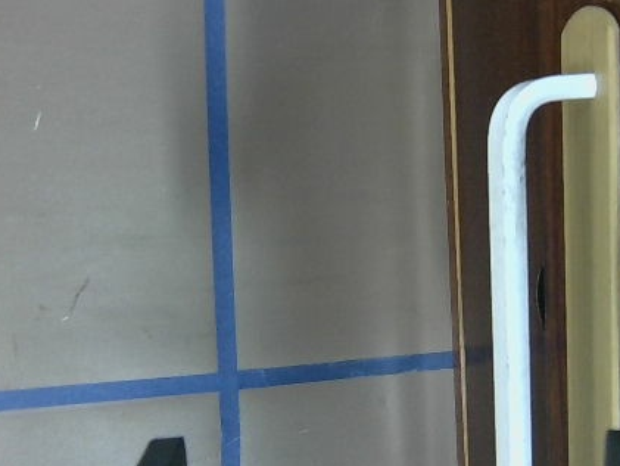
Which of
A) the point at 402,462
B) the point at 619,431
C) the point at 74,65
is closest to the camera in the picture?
the point at 619,431

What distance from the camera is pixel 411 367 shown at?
37.4cm

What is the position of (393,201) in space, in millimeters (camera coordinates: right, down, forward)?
(45, -17, 361)

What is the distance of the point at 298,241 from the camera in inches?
13.96

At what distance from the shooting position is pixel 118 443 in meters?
0.352

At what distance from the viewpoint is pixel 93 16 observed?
1.062ft

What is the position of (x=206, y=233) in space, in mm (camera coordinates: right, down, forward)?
(-52, 0, 346)

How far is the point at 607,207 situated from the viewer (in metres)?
0.201

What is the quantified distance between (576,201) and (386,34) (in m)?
0.167

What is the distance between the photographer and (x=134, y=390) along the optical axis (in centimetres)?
35.0

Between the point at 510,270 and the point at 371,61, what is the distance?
0.176 m

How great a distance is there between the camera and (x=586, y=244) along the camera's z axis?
0.213 meters

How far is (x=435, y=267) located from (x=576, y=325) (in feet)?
0.485

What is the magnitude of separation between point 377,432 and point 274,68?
0.202 m

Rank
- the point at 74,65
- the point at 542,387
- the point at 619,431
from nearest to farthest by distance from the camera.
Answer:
the point at 619,431 < the point at 542,387 < the point at 74,65

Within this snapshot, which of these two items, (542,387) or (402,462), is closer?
(542,387)

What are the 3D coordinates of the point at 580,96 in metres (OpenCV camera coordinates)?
(0.082, -0.041, 0.202)

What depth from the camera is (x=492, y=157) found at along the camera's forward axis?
0.684 ft

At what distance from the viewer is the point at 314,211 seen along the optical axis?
35.4 centimetres

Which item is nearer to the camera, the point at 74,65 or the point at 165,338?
the point at 74,65

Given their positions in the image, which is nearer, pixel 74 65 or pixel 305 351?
pixel 74 65

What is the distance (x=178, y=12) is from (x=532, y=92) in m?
0.194

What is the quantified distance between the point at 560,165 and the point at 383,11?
0.157m
